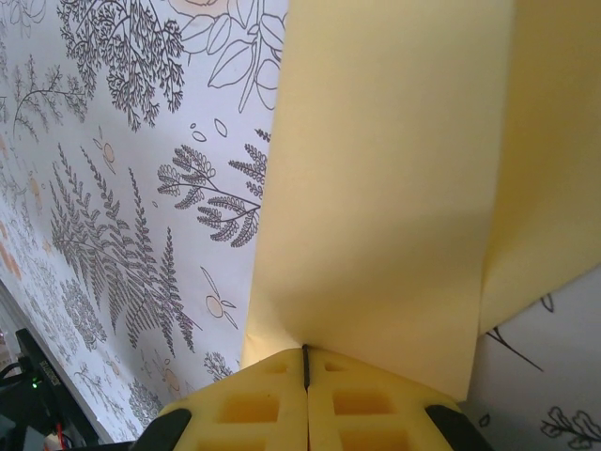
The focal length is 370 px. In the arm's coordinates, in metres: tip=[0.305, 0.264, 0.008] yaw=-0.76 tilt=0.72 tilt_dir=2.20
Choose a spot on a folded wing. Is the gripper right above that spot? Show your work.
Folded wing: pixel (554, 141)
Spot straight below the gripper: (311, 362)
Gap right in the picture ≈ 0.044 m
Gap up in the picture ≈ 0.058 m
Picture right, in the arm's axes = (cos(yaw), sin(yaw)) = (cos(-0.76), sin(-0.76)) = (0.725, -0.689)
Picture up, in the arm's axes = (-sin(yaw), cos(yaw)) = (0.689, 0.725)
Move = gap right · picture right + gap up · picture up = 0.044 · (0.725, -0.689) + 0.058 · (0.689, 0.725) = (0.072, 0.012) m
New position = tip + move = (0.305, 0.264) + (0.072, 0.012) = (0.377, 0.276) m
Length of the move = √(0.072² + 0.012²) = 0.073 m
Lined up (within 0.02 m)? 0.073 ≥ 0.02, so no
